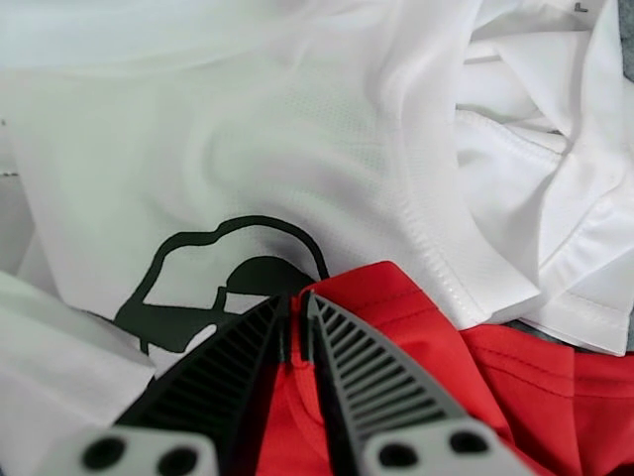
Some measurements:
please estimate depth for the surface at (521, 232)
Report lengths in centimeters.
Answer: 15.9 centimeters.
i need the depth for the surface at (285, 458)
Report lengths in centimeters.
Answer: 16.0 centimeters.
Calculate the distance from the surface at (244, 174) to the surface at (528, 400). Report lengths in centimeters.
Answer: 13.5 centimeters.
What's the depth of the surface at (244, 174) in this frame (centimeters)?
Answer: 14.1 centimeters.
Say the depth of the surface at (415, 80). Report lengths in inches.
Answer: 5.6 inches.
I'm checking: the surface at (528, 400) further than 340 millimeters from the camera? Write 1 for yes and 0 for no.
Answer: 0
